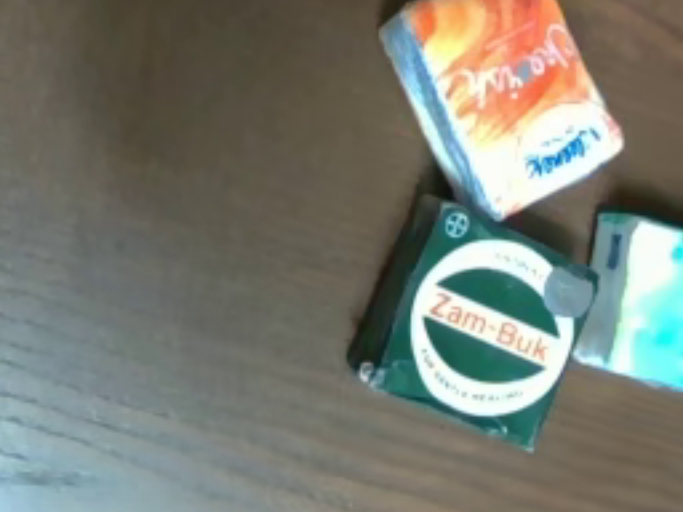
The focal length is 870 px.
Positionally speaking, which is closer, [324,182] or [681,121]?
[324,182]

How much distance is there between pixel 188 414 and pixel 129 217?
6.5cm

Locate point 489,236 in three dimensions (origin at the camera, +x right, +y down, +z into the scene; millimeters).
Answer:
(47, -7, 273)

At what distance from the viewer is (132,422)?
27.4 cm

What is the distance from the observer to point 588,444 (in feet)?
1.034

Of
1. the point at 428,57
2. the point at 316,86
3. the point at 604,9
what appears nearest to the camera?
the point at 428,57

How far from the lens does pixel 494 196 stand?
0.883 feet

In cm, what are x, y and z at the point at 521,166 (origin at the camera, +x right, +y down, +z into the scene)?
(5.6, -2.8, 26.8)

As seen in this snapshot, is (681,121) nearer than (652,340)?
No

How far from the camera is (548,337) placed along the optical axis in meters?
0.281

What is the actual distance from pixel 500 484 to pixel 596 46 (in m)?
0.158

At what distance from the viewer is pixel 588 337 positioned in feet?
0.962

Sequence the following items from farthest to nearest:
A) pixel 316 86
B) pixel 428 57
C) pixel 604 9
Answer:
pixel 604 9 → pixel 316 86 → pixel 428 57

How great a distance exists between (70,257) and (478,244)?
0.412 ft

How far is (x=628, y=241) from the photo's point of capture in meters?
0.286

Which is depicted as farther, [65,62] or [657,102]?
[657,102]

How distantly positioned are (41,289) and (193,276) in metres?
0.045

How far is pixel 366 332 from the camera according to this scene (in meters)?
0.282

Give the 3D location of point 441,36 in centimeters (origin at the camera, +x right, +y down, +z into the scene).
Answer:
(3.0, -6.7, 25.9)

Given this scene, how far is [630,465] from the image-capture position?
32.0cm

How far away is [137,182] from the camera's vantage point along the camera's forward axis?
0.881 ft

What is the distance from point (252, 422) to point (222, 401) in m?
0.012

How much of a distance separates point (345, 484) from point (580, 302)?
0.098 meters
